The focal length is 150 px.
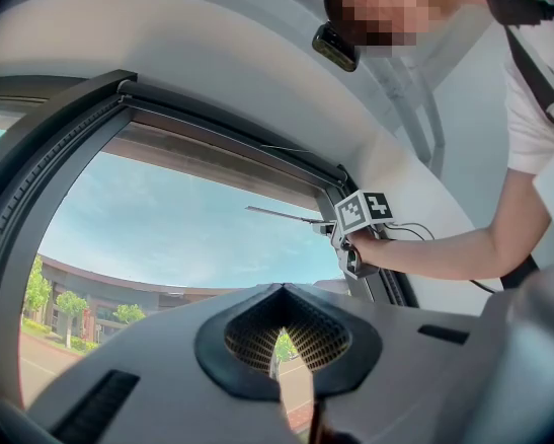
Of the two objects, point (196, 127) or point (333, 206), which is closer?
point (196, 127)

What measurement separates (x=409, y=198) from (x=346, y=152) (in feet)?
1.091

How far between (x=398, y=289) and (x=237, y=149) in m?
0.666

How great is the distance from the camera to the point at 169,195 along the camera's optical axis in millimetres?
392

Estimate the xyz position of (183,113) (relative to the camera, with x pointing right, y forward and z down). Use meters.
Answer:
(-0.225, 0.285, -0.258)

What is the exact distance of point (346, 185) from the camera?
604 millimetres

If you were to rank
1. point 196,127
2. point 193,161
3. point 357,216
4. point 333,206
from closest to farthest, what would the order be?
1. point 357,216
2. point 196,127
3. point 193,161
4. point 333,206

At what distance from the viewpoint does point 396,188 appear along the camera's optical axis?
0.450 meters

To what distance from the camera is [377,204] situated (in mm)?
243

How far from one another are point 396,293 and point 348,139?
59.8 centimetres

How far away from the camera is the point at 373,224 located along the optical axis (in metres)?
0.232

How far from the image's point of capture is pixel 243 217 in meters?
0.493

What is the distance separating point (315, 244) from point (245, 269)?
0.994 ft

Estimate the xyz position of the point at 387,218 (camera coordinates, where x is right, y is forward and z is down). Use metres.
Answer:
(0.197, 0.237, -0.005)

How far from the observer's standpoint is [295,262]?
20.97 inches

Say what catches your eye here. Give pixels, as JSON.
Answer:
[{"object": "squeegee", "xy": [282, 215]}]

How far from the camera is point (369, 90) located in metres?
0.425

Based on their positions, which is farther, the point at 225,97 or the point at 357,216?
the point at 225,97
